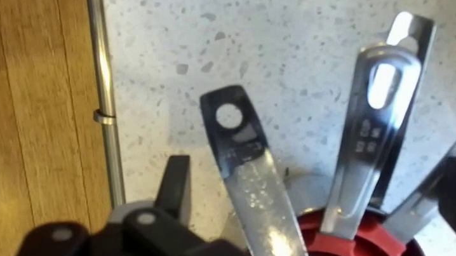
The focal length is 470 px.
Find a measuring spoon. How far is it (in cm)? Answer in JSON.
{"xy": [262, 210], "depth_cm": 15.4}
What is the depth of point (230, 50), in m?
0.195
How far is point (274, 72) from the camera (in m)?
0.198
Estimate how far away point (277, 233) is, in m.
0.154
